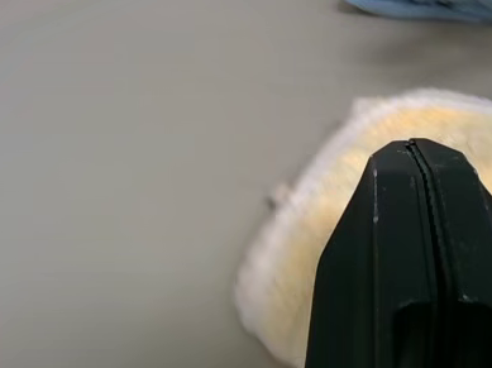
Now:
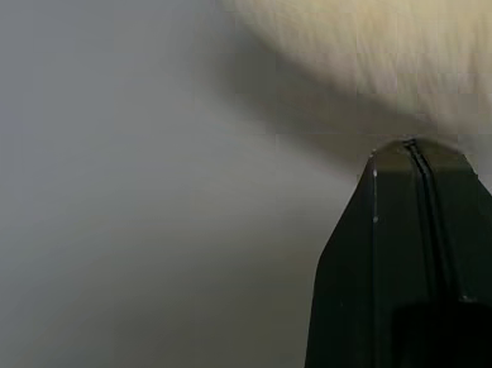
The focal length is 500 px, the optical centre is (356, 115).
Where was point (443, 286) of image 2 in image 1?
on the gripper
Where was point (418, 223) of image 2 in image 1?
on the gripper
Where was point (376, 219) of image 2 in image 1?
on the gripper
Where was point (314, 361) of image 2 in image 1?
on the gripper
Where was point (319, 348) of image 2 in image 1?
on the gripper
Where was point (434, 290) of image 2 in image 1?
on the gripper
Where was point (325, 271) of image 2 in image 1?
on the gripper
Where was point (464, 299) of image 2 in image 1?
on the gripper
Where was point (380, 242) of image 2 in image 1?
on the gripper
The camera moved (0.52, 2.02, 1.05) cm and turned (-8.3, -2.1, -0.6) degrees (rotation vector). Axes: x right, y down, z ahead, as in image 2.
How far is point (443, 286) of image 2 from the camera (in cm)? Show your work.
Match in image 1: it moves with the camera, so can't triangulate
Depth ≈ 6.1 cm
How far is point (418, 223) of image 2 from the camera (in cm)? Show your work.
Match in image 1: it moves with the camera, so can't triangulate
Depth ≈ 6.9 cm
